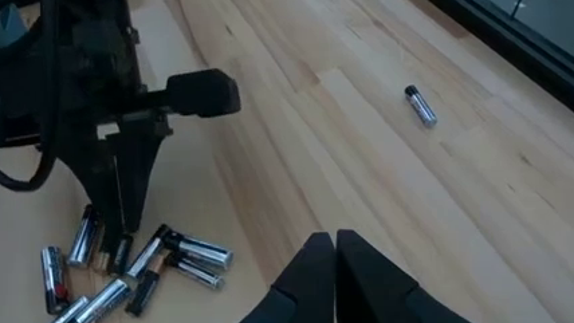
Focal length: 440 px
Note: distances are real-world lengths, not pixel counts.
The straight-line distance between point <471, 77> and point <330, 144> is six inches.
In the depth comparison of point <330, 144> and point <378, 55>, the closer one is point <330, 144>.
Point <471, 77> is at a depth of fifteen inches.
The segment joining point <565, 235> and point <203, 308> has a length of nine inches.
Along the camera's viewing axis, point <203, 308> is eleven inches out.
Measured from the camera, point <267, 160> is fourteen inches away.
